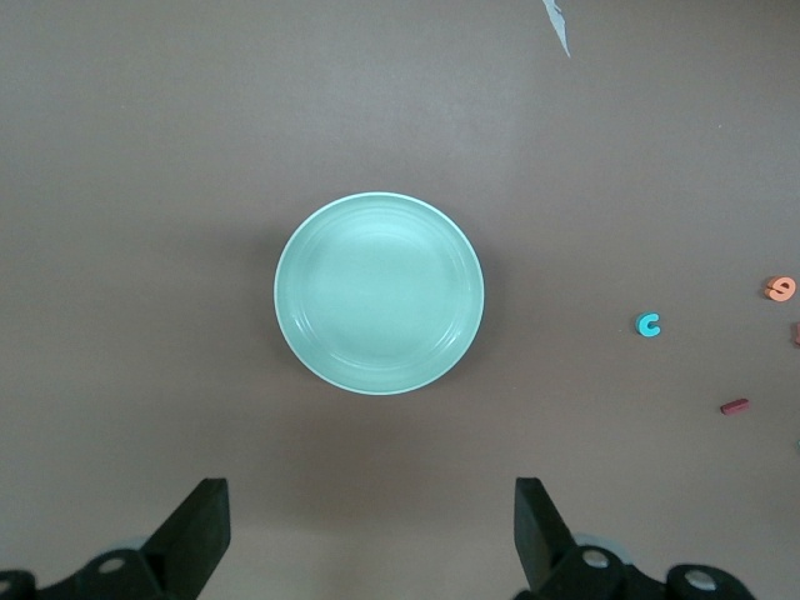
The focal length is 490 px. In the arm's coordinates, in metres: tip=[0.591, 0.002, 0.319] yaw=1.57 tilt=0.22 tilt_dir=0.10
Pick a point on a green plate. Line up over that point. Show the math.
Green plate: pixel (379, 294)
Going straight down, the gripper lands at: (384, 271)
Gap right in the image ≈ -0.006 m
Gap up in the image ≈ -0.023 m
Image right, in the arm's axes = (cos(yaw), sin(yaw)) = (cos(1.57), sin(1.57)) = (0.001, 1.000)
Image up, in the arm's axes = (-sin(yaw), cos(yaw)) = (-1.000, 0.001)
Move = gap right * image right + gap up * image up = -0.006 * (0.001, 1.000) + (-0.023) * (-1.000, 0.001) = (0.023, -0.006) m
New position = tip + move = (0.591, 0.002) + (0.023, -0.006) = (0.614, -0.004) m
Distance to move = sqrt(0.023^2 + (-0.006)^2) = 0.024 m
Lined up already (within 0.02 m)? 0.024 >= 0.02, so no
